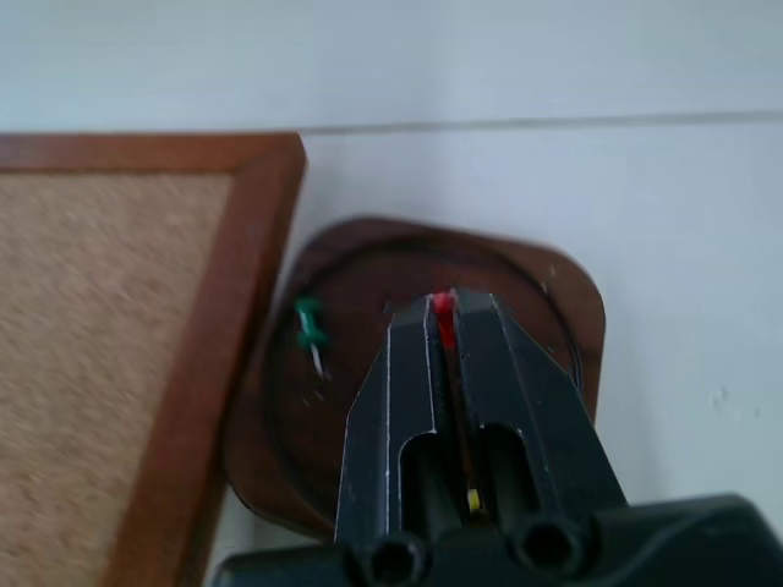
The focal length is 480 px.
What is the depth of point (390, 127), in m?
0.180
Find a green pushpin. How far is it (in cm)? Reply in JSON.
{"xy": [311, 336], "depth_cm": 13.3}
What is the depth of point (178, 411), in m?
0.126
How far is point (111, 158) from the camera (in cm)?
16.7
